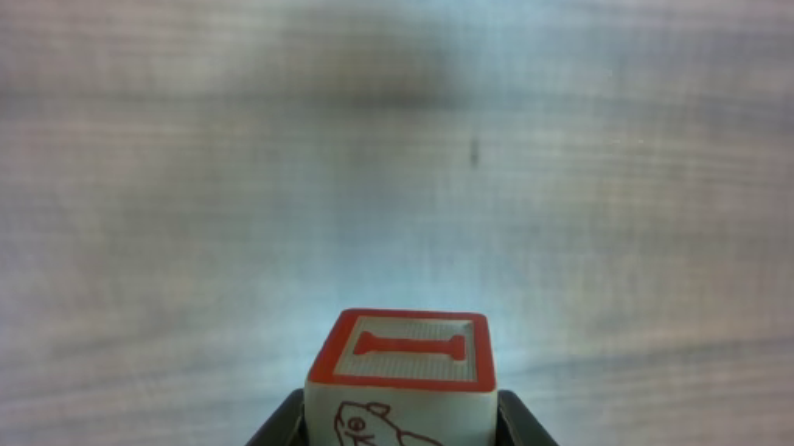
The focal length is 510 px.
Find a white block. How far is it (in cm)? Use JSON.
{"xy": [398, 389], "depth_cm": 7.8}
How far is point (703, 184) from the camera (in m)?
0.180
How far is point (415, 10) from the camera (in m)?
0.164
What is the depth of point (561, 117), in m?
0.174
